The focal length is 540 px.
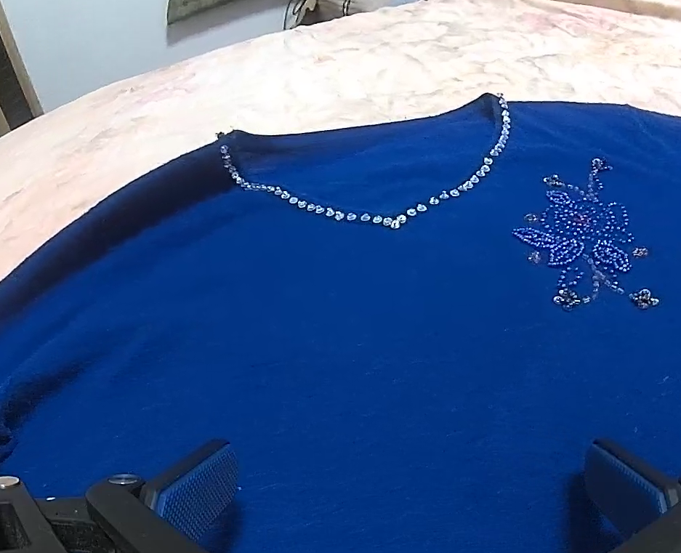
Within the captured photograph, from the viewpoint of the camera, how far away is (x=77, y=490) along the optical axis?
0.182m

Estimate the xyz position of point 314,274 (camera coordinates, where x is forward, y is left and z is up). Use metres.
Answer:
(0.248, 0.012, 0.001)

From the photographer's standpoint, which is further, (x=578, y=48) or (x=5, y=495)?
(x=578, y=48)

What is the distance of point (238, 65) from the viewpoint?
0.576m

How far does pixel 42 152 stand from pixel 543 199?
0.533 meters

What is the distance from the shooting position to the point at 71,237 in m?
0.294

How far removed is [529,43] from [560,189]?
0.828ft

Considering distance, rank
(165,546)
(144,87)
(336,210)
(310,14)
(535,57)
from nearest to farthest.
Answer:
(165,546) < (336,210) < (535,57) < (144,87) < (310,14)

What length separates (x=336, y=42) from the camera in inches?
22.01

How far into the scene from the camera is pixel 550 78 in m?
0.370

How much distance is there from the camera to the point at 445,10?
59.4 centimetres

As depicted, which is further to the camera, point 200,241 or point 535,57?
point 535,57

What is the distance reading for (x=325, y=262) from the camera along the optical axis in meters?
0.253

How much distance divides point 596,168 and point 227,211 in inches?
8.15

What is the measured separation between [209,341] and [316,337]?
0.160 ft

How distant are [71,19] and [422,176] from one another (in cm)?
134.1

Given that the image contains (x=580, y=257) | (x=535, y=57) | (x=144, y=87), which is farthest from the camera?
(x=144, y=87)

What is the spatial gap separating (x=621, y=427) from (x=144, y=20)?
4.784ft

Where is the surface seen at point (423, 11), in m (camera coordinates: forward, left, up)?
(0.609, -0.093, 0.328)

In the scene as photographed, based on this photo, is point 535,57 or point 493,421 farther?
point 535,57

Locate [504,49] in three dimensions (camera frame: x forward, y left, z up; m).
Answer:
(0.440, -0.140, 0.206)

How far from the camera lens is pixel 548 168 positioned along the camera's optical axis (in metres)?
0.276

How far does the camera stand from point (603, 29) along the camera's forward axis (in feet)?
1.453
